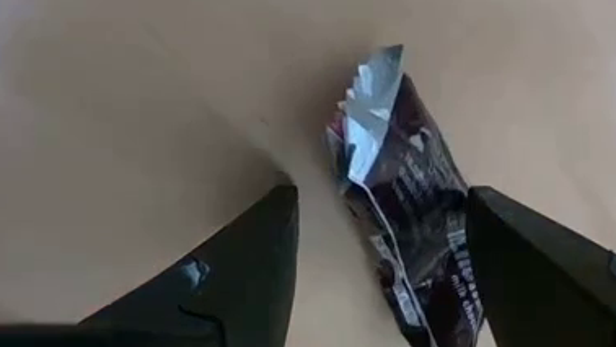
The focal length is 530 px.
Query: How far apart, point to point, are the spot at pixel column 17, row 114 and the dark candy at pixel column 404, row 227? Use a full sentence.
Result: The distance separating the spot at pixel column 17, row 114 and the dark candy at pixel column 404, row 227 is roughly 6.8 cm.
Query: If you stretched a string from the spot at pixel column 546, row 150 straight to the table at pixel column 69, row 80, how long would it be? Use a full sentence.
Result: The segment joining the spot at pixel column 546, row 150 and the table at pixel column 69, row 80 has a length of 10.3 cm.
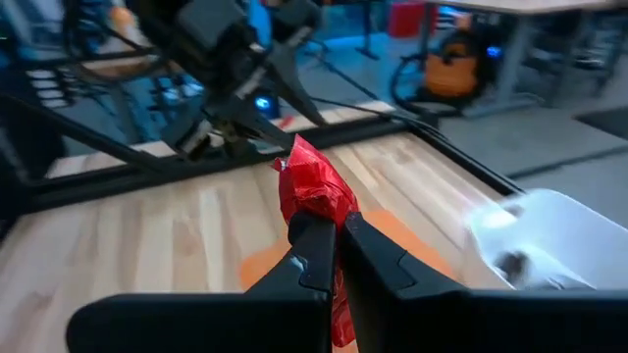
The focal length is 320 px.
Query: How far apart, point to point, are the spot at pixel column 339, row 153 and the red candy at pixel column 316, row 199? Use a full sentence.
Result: The distance separating the spot at pixel column 339, row 153 and the red candy at pixel column 316, row 199 is roughly 53.3 cm.
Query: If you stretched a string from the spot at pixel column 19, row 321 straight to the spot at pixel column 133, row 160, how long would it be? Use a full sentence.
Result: The segment joining the spot at pixel column 19, row 321 and the spot at pixel column 133, row 160 has a length of 25.7 cm.
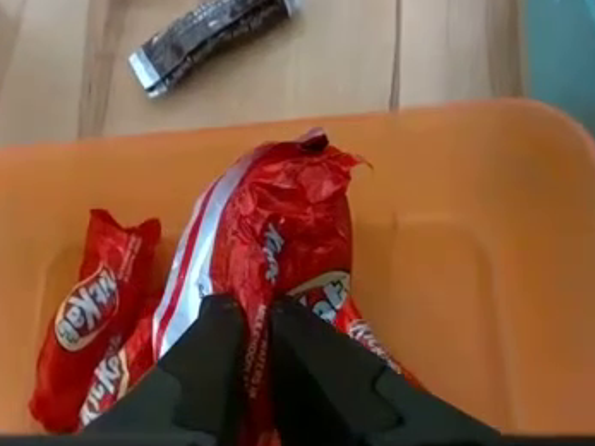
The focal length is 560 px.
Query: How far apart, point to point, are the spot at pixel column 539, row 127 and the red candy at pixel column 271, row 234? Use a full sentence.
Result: The distance separating the spot at pixel column 539, row 127 and the red candy at pixel column 271, row 234 is roughly 7.7 cm.
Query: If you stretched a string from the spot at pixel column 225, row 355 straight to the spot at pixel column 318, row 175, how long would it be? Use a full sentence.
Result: The segment joining the spot at pixel column 225, row 355 and the spot at pixel column 318, row 175 has a length of 5.6 cm.
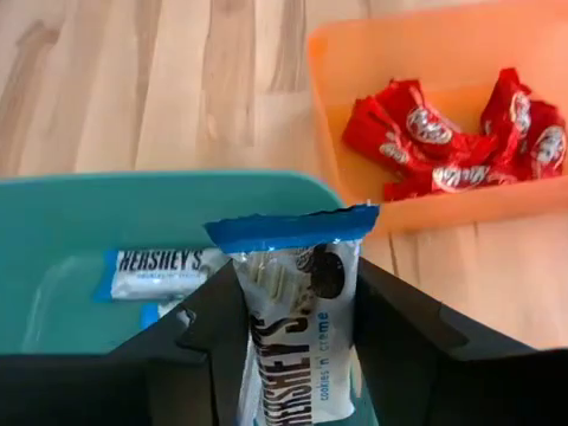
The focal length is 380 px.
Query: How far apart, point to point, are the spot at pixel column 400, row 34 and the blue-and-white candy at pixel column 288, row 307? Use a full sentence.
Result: The distance separating the spot at pixel column 400, row 34 and the blue-and-white candy at pixel column 288, row 307 is roughly 22.1 cm.
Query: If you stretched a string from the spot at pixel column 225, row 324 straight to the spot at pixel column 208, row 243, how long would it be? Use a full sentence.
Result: The segment joining the spot at pixel column 225, row 324 and the spot at pixel column 208, row 243 has a length of 16.8 cm.
